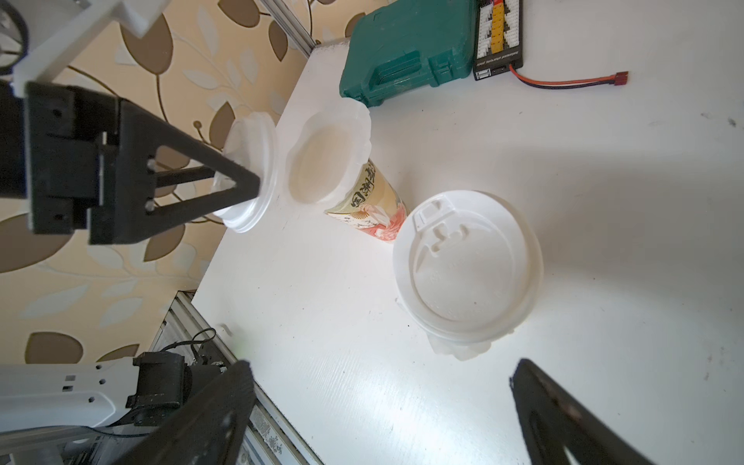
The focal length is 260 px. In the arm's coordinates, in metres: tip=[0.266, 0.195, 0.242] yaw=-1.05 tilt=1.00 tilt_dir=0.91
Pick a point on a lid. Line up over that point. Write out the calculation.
Lid: at (466, 250)
Where the gripper would land: (488, 364)
Offset right in the image ≈ 0.025 m (measured in the arm's xy plane; from this camera angle, the point appears left of the landing spot)
Offset up in the image ≈ 0.059 m
Image right, in the arm's axes = (cos(yaw), sin(yaw)) = (cos(-1.05), sin(-1.05)) = (0.498, -0.867)
Image up, in the arm's axes = (-sin(yaw), cos(yaw)) = (0.867, 0.498)
Move = offset right · image right + offset up · image up = 0.025 · (0.498, -0.867) + 0.059 · (0.867, 0.498) = (0.064, 0.008) m
New position = tip + move = (0.266, 0.195) + (0.064, 0.008) = (0.330, 0.203) m
Length of the move = √(0.064² + 0.008²) = 0.064 m
Lined up already (within 0.02 m)? 0.064 ≥ 0.02, so no
